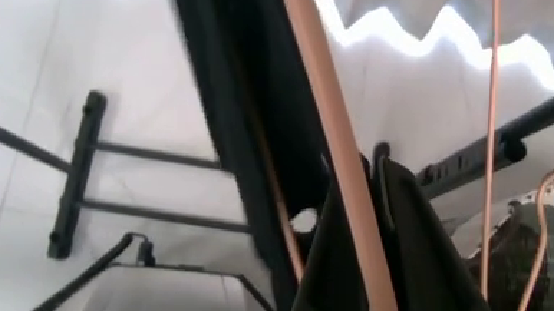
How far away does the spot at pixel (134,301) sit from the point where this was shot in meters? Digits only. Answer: 0.869
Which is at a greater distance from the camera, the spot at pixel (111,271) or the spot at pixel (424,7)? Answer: spot at pixel (424,7)
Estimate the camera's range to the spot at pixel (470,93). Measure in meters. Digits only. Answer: 1.204
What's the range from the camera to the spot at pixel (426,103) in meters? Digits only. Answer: 1.198
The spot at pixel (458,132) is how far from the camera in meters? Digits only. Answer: 1.182
